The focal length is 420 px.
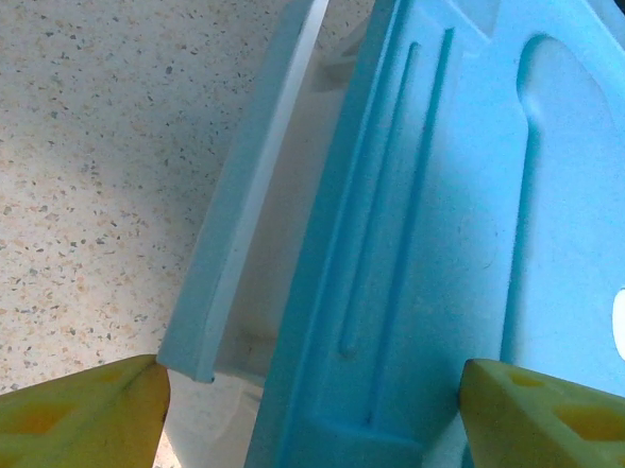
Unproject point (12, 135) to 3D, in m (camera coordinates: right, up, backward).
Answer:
(-0.147, 0.048, -0.198)

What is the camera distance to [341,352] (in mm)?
77

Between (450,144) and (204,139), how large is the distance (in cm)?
18.6

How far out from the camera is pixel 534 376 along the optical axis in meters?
0.08

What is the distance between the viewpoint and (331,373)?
0.249 feet

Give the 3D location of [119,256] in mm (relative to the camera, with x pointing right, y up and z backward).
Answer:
(-103, -12, -219)

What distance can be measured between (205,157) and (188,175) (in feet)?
0.05

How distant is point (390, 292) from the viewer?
0.09m

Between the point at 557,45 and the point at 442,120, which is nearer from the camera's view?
the point at 442,120

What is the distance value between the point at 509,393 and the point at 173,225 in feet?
0.67

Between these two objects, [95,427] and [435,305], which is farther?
[435,305]

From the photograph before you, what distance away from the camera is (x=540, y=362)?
0.11m

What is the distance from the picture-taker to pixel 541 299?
0.11m

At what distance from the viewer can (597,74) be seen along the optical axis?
0.15 metres

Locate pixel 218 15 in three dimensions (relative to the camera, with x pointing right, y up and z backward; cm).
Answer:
(-6.2, 14.3, -26.6)

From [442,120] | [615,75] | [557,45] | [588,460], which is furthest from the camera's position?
[615,75]

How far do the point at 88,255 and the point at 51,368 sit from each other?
0.187ft

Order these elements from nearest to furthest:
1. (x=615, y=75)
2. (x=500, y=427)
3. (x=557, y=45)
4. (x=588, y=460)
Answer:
(x=588, y=460) → (x=500, y=427) → (x=557, y=45) → (x=615, y=75)

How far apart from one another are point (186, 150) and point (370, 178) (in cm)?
18.7

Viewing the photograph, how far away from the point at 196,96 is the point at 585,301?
22.6 centimetres

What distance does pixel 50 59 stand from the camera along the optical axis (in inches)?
8.28

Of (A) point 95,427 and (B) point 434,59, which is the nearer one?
(A) point 95,427

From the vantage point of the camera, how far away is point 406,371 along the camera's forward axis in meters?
0.09
